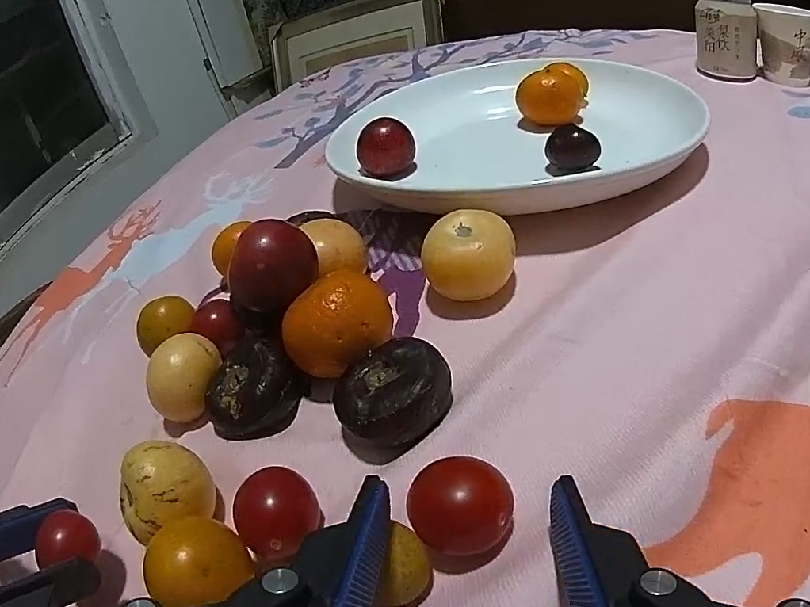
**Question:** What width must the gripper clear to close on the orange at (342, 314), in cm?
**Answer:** Just about 4.6 centimetres.

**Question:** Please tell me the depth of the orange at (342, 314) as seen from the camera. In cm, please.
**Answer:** Around 17.8 centimetres.

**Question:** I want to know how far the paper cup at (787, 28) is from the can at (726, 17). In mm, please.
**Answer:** roughly 66 millimetres

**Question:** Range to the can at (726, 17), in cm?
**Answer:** Roughly 32.9 centimetres from the viewpoint.

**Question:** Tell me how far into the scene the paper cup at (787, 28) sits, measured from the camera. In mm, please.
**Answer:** Its depth is about 313 millimetres.

